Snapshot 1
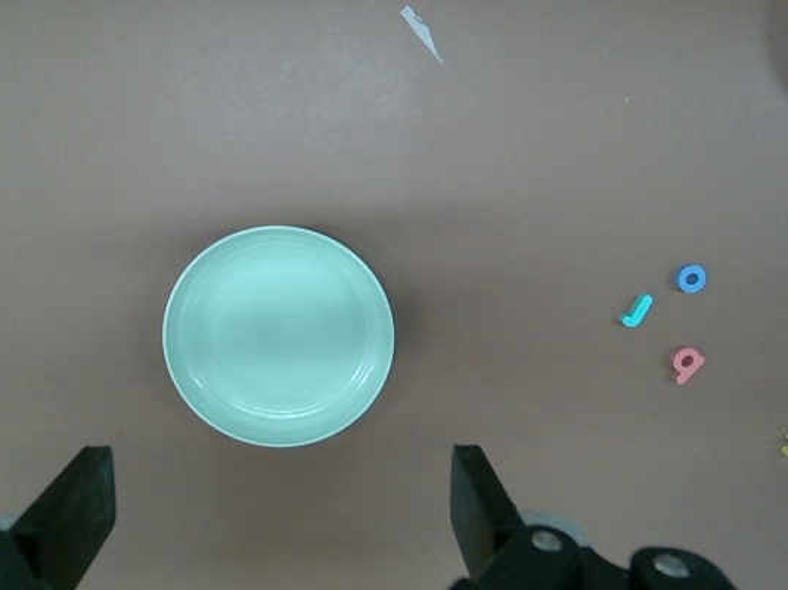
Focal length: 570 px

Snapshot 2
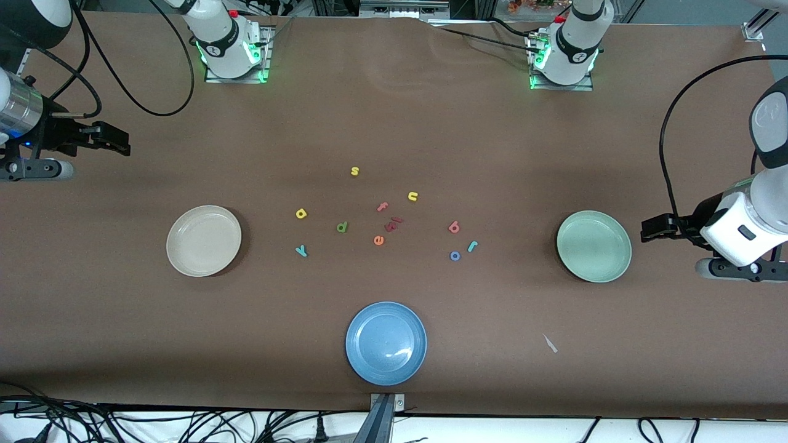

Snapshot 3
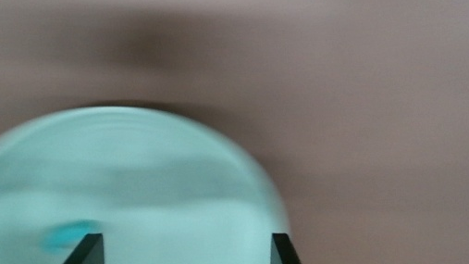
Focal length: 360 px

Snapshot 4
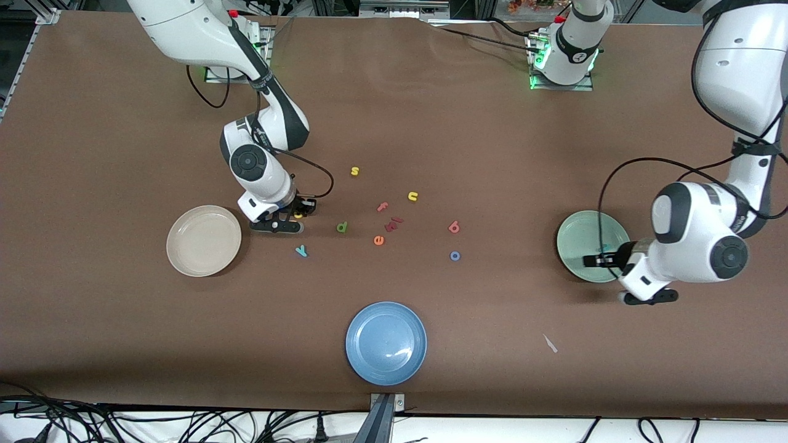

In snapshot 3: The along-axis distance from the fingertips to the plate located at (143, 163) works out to 59 mm.
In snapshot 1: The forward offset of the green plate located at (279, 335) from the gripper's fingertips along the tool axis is 341 mm.
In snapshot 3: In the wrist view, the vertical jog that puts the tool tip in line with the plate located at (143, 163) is 25 mm up.
